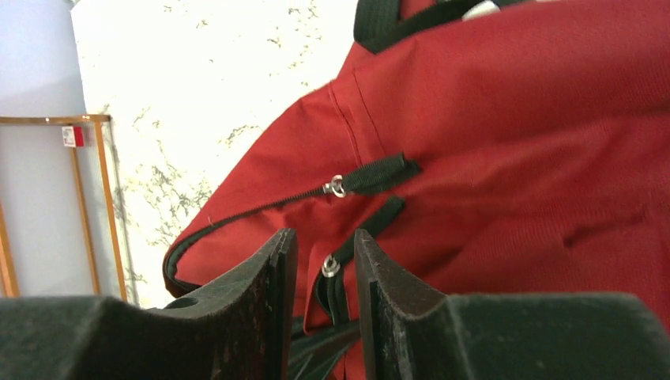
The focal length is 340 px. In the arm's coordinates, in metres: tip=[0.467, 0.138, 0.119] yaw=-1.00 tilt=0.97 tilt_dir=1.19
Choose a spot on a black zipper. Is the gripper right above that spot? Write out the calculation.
Black zipper: pixel (387, 172)
Spot straight below the gripper: (387, 216)
Gap right in the picture ≈ -0.003 m
Gap up in the picture ≈ 0.023 m
Picture right, in the arm's axes = (cos(yaw), sin(yaw)) = (cos(-1.00), sin(-1.00)) = (0.540, -0.841)
Picture up, in the arm's axes = (-sin(yaw), cos(yaw)) = (0.841, 0.540)
Move = gap right × picture right + gap up × picture up = -0.003 × (0.540, -0.841) + 0.023 × (0.841, 0.540) = (0.018, 0.015) m
New position = tip + move = (0.467, 0.138) + (0.018, 0.015) = (0.485, 0.153) m
Distance to move = √(0.018² + 0.015²) = 0.023 m
Lined up (within 0.02 m)? 0.023 ≥ 0.02, so no
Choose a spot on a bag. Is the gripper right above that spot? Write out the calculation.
Bag: pixel (478, 146)
Spot straight below the gripper: (387, 216)
Gap right in the picture ≈ 0.044 m
Gap up in the picture ≈ 0.037 m
Picture right, in the arm's axes = (cos(yaw), sin(yaw)) = (cos(-1.00), sin(-1.00)) = (0.540, -0.841)
Picture up, in the arm's axes = (-sin(yaw), cos(yaw)) = (0.841, 0.540)
Move = gap right × picture right + gap up × picture up = 0.044 × (0.540, -0.841) + 0.037 × (0.841, 0.540) = (0.055, -0.017) m
New position = tip + move = (0.467, 0.138) + (0.055, -0.017) = (0.522, 0.121) m
Distance to move = √(0.055² + (-0.017)²) = 0.058 m
Lined up (within 0.02 m)? 0.058 ≥ 0.02, so no
